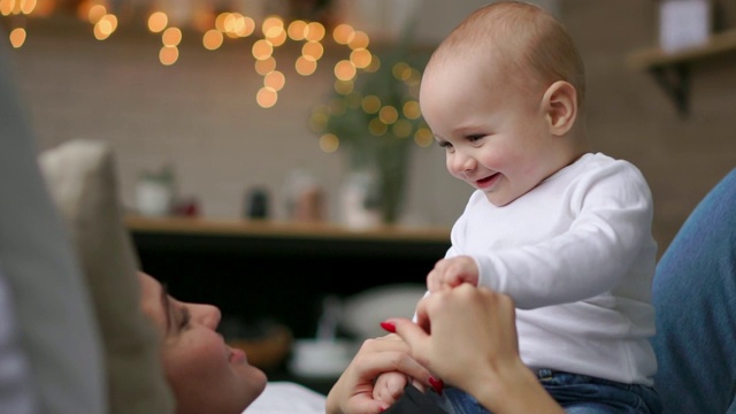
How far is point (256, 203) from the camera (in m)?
4.520
